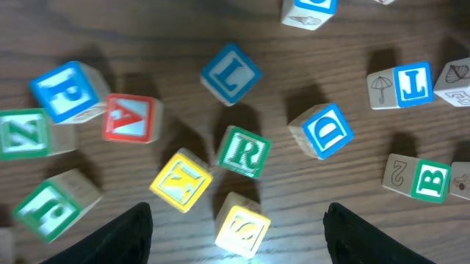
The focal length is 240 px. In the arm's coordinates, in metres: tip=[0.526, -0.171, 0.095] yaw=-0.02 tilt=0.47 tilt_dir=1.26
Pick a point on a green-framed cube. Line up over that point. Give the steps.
Green-framed cube: pixel (244, 150)
Going straight down, the gripper lands at: (218, 173)
Gap right in the image: about 0.016 m
Gap up in the image: about 0.021 m
Image right, in the arm's axes = (cos(yaw), sin(yaw)) = (cos(-0.02), sin(-0.02)) = (1.000, -0.020)
Image up, in the arm's axes = (-sin(yaw), cos(yaw)) = (0.020, 1.000)
Move = gap right * image right + gap up * image up = 0.016 * (1.000, -0.020) + 0.021 * (0.020, 1.000) = (0.016, 0.021) m
New position = tip + move = (0.526, -0.171) + (0.016, 0.021) = (0.542, -0.150) m
Distance to move = sqrt(0.016^2 + 0.021^2) = 0.026 m
Lined up already (within 0.02 m)? 0.026 >= 0.02, so no
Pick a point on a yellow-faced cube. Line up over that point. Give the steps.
Yellow-faced cube: pixel (181, 182)
Going straight down, the gripper lands at: (218, 173)
Gap right in the image: about -0.026 m
Gap up in the image: about 0.000 m
Image right, in the arm's axes = (cos(yaw), sin(yaw)) = (cos(-0.02), sin(-0.02)) = (1.000, -0.020)
Image up, in the arm's axes = (-sin(yaw), cos(yaw)) = (0.020, 1.000)
Move = gap right * image right + gap up * image up = -0.026 * (1.000, -0.020) + 0.000 * (0.020, 1.000) = (-0.026, 0.001) m
New position = tip + move = (0.526, -0.171) + (-0.026, 0.001) = (0.500, -0.170) m
Distance to move = sqrt((-0.026)^2 + 0.001^2) = 0.026 m
Lined up already (within 0.02 m)? 0.026 >= 0.02, so no
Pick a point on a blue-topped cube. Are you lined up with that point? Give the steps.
Blue-topped cube: pixel (230, 74)
Going straight down, the gripper lands at: (218, 173)
Gap right in the image: about 0.006 m
Gap up in the image: about 0.071 m
Image right, in the arm's axes = (cos(yaw), sin(yaw)) = (cos(-0.02), sin(-0.02)) = (1.000, -0.020)
Image up, in the arm's axes = (-sin(yaw), cos(yaw)) = (0.020, 1.000)
Move = gap right * image right + gap up * image up = 0.006 * (1.000, -0.020) + 0.071 * (0.020, 1.000) = (0.007, 0.071) m
New position = tip + move = (0.526, -0.171) + (0.007, 0.071) = (0.533, -0.100) m
Distance to move = sqrt(0.007^2 + 0.071^2) = 0.071 m
Lined up (within 0.02 m)? 0.071 >= 0.02, so no
